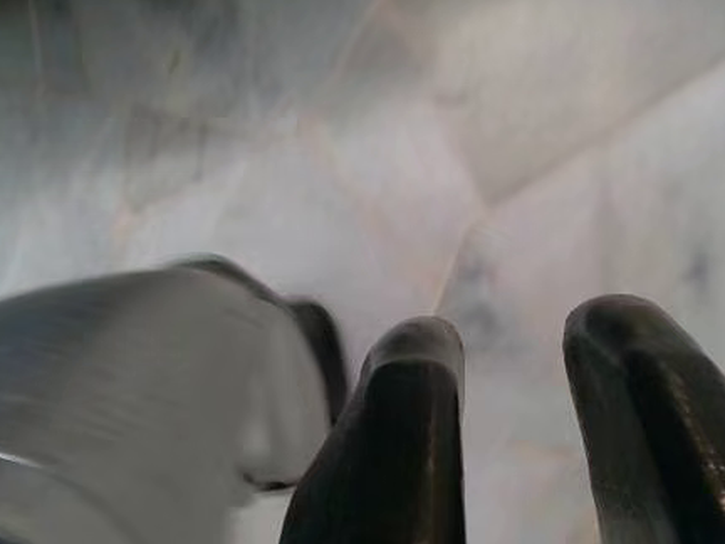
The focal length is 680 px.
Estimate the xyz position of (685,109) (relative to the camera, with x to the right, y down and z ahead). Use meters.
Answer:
(0.302, -0.151, 0.620)

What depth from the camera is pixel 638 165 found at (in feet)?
2.042

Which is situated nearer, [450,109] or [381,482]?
[381,482]

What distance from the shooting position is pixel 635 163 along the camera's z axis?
62.2cm

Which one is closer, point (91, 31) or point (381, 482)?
point (381, 482)

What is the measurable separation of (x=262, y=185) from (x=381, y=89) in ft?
0.460

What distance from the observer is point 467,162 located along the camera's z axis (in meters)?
0.628

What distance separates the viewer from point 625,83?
61.9 cm

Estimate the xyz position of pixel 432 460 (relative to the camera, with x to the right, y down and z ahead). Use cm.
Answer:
(0.6, 1.8, 6.2)

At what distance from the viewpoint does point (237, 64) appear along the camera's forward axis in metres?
0.631

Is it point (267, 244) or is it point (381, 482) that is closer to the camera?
point (381, 482)

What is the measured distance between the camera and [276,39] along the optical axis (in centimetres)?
62.9

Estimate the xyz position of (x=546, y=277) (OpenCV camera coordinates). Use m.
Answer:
(0.173, 0.006, 0.630)

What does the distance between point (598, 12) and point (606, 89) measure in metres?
0.070

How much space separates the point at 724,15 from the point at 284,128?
0.421 metres

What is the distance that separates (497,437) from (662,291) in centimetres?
20.9

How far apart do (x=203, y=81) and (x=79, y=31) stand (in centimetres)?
11.9

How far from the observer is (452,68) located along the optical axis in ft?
2.049

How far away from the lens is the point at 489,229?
62.9cm

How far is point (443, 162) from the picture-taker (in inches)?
24.76

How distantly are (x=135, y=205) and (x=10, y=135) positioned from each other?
0.420 feet
